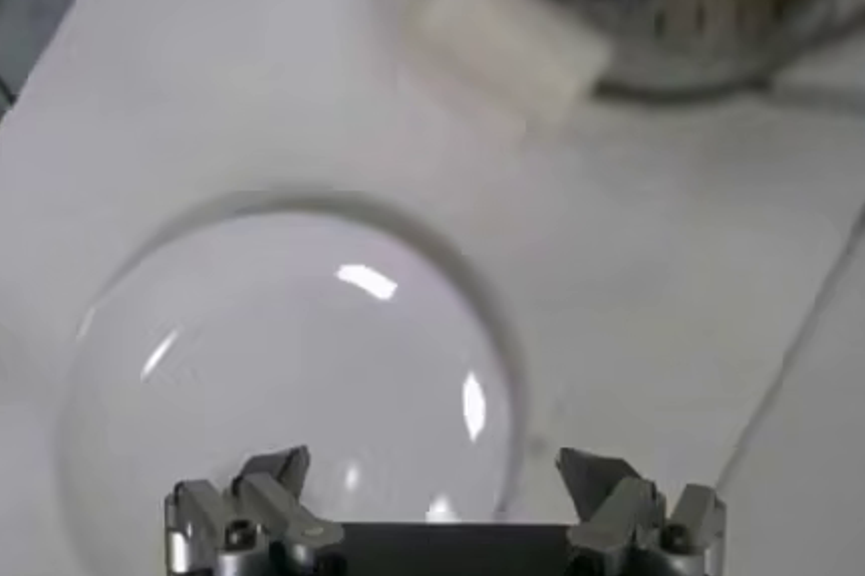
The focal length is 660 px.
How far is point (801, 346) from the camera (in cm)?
52.5
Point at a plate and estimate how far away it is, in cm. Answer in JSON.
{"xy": [300, 378], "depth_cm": 46.5}
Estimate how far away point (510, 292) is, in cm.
48.8
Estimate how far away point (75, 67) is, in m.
0.440
